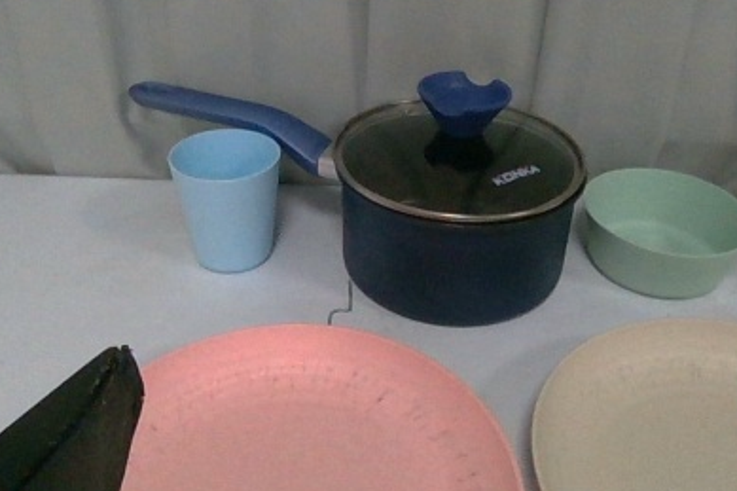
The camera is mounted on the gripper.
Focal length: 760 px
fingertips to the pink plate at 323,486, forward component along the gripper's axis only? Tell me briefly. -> 18.8cm forward.
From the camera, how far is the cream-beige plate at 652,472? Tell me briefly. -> Approximately 39.4cm.
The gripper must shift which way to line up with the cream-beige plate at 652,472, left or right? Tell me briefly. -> It's right for the cream-beige plate at 652,472.
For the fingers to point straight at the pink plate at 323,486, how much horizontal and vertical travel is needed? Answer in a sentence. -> Move 3.0cm to the left and 25.9cm down to align with the pink plate at 323,486.
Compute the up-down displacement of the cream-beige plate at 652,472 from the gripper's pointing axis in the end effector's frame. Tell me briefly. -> Estimate: 25.4cm down.
